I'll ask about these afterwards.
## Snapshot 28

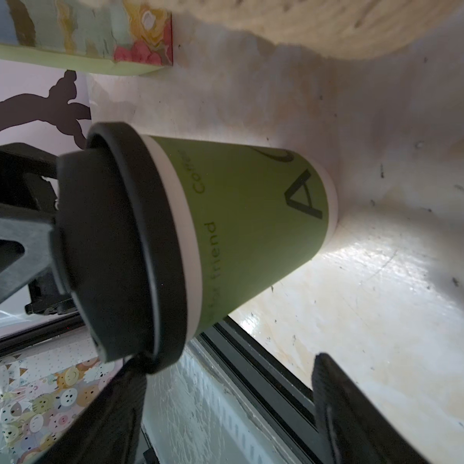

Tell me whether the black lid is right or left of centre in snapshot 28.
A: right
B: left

B

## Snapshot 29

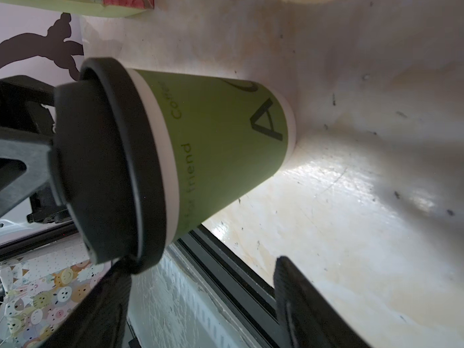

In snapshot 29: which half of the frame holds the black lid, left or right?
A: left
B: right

A

